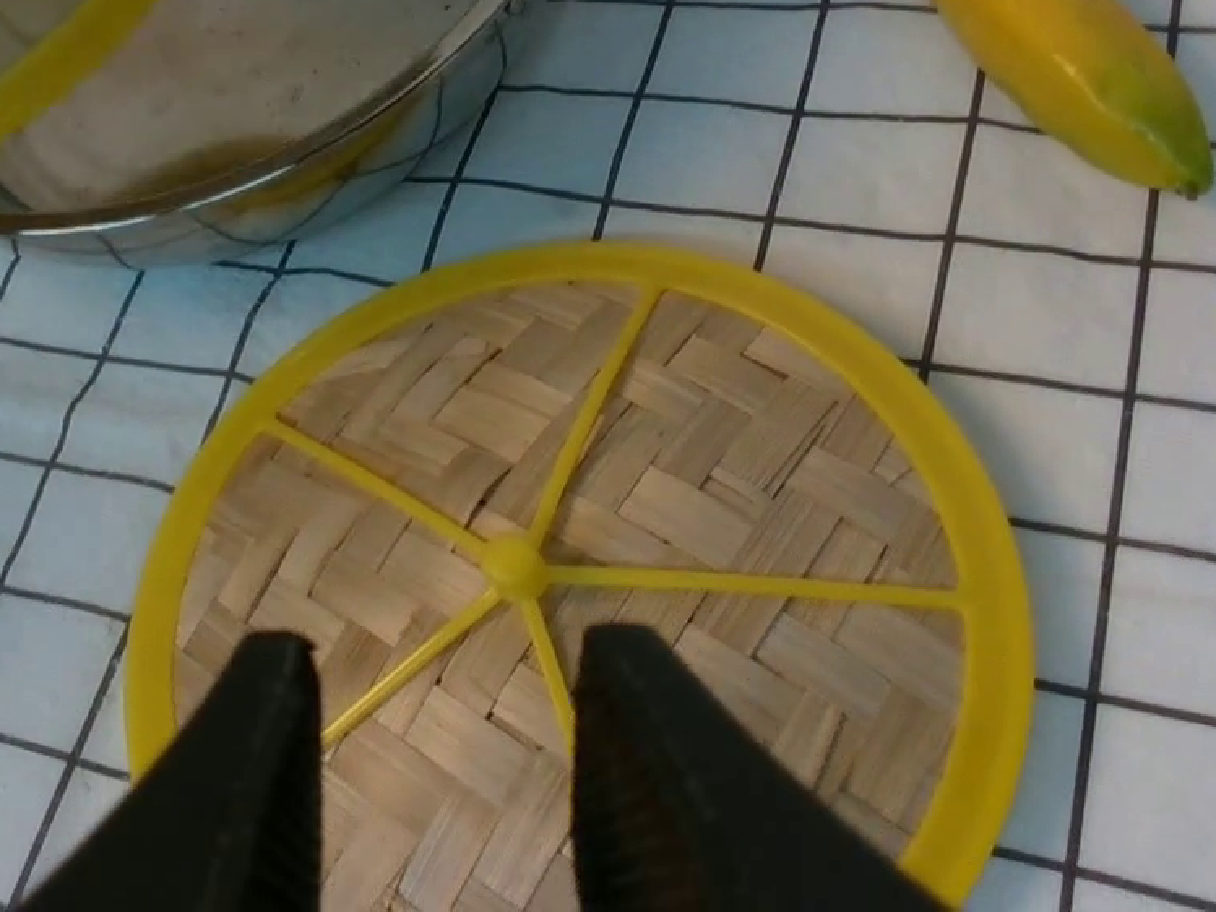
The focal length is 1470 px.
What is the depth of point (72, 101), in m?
0.515
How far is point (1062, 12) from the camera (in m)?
0.382
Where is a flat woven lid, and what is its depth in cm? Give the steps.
Position in the image: (720, 474)
Edge pixels: (142, 576), (1023, 576)
Span in pixels = 1023 − 142 = 881 px
Physical span ≈ 21.9 cm
Depth = focal length × physical span / span in pixels = 1470 × 21.9 / 881 = 36.5 cm
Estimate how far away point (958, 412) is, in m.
0.372
